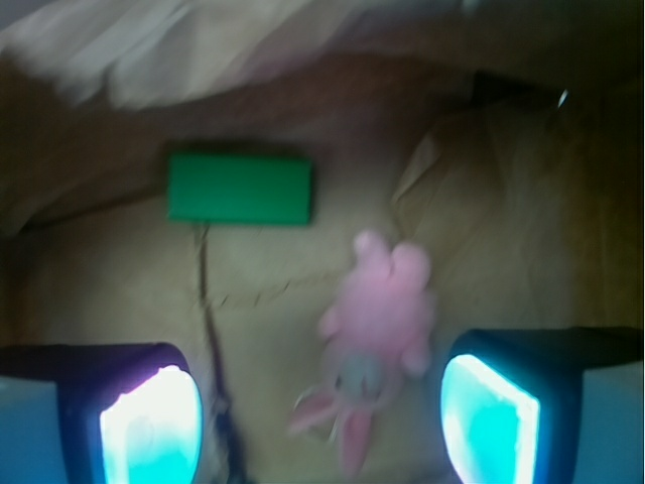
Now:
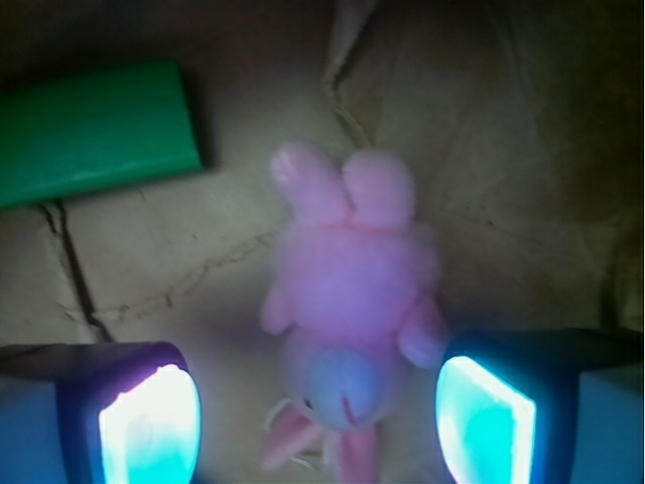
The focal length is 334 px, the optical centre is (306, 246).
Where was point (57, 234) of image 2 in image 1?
[197, 241]
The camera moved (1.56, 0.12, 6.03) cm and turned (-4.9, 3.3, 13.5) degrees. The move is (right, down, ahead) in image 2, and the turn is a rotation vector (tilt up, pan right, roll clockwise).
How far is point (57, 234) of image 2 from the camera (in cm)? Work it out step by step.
In image 1: (197, 241)
Lens distortion: too large to triangulate
Depth by eye ≈ 10.4 cm
